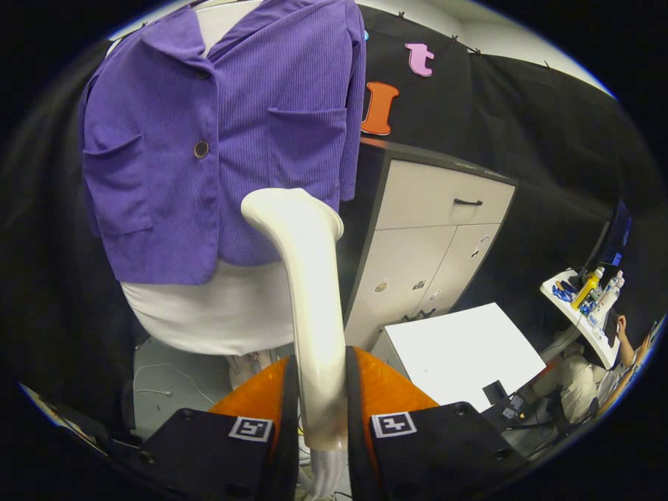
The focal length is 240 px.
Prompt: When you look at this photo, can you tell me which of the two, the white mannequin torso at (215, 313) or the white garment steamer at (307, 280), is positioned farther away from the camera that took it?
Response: white mannequin torso

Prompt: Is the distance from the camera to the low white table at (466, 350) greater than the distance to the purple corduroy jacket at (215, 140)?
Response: Yes

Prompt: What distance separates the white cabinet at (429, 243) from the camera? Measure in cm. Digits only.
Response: 53.8

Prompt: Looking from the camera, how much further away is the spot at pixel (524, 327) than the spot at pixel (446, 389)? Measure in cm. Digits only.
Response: 57.1

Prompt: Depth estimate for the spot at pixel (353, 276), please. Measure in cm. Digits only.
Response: 50.9

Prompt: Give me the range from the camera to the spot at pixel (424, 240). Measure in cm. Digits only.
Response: 52.3

